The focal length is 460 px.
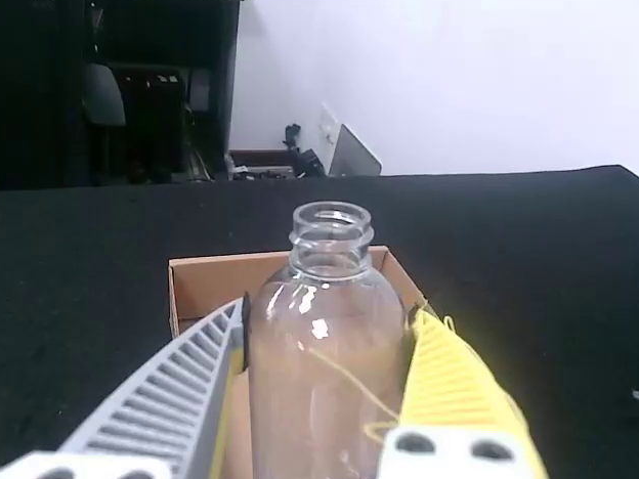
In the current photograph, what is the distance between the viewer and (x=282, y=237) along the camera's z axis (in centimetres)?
42.9

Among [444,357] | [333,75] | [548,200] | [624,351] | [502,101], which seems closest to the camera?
[444,357]

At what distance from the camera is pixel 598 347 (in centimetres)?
38.6

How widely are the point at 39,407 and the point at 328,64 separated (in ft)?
3.980

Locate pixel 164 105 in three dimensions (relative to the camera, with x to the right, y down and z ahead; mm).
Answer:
(-474, -408, 1408)

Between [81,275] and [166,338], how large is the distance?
90 millimetres

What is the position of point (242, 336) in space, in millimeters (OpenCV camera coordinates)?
(-20, 24, 117)

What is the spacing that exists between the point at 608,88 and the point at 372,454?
0.696m

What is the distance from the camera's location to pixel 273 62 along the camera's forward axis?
1.406 metres

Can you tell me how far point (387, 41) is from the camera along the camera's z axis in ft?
3.456

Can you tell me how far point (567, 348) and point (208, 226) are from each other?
317mm

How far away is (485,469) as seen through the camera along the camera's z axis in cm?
7.2

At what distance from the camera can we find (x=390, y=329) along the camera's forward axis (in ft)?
0.371

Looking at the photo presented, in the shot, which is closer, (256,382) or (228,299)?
(256,382)

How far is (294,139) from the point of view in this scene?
1545 mm

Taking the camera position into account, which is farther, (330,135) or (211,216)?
(330,135)

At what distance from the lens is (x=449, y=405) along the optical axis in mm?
94

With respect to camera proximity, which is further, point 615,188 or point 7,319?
point 615,188

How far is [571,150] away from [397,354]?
27.77 inches

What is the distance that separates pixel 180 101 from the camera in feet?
4.651

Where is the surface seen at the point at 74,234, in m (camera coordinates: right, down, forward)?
(-0.203, -0.004, 0.381)

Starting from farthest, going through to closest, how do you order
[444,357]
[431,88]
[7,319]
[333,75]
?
1. [333,75]
2. [431,88]
3. [7,319]
4. [444,357]

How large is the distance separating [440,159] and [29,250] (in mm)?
779
